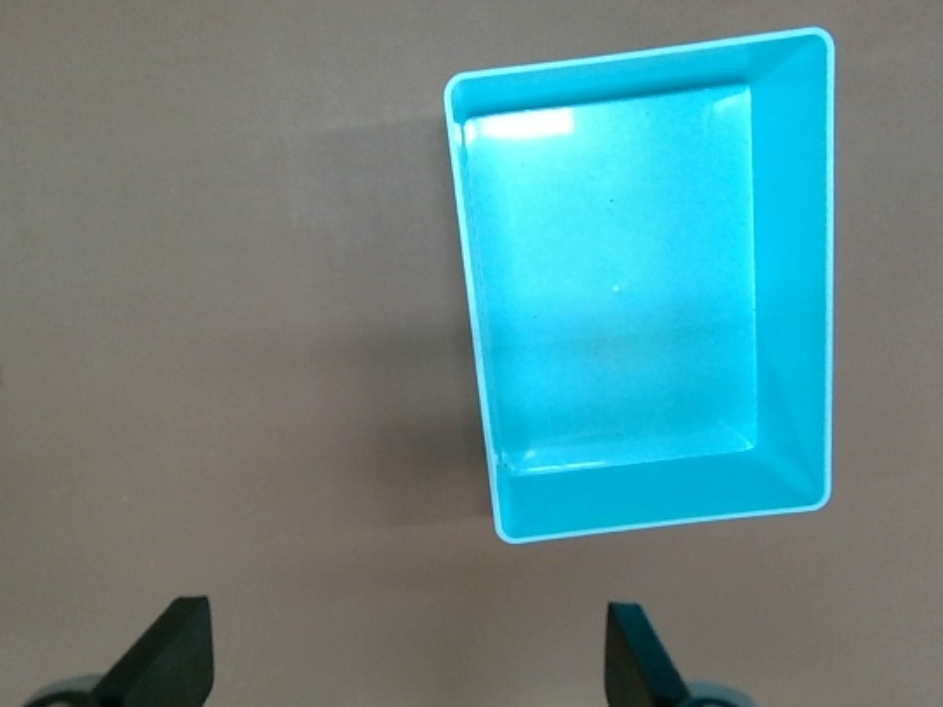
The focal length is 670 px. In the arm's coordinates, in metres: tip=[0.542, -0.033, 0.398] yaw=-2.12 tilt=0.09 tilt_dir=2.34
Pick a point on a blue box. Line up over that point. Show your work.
Blue box: at (794, 266)
Spot straight below the gripper: (451, 349)
Offset right in the image ≈ 0.242 m
Offset up in the image ≈ 0.067 m
Image right, in the arm's axes = (cos(yaw), sin(yaw)) = (cos(-2.12), sin(-2.12)) = (-0.522, -0.853)
Image up, in the arm's axes = (-sin(yaw), cos(yaw)) = (0.853, -0.522)
Move = offset right × image right + offset up × image up = 0.242 × (-0.522, -0.853) + 0.067 × (0.853, -0.522) = (-0.069, -0.241) m
Goal = tip + move = (0.542, -0.033) + (-0.069, -0.241) = (0.473, -0.274) m
Distance to move = √((-0.069)² + (-0.241)²) = 0.251 m
Lined up to begin with (within 0.02 m)? 0.251 ≥ 0.02, so no
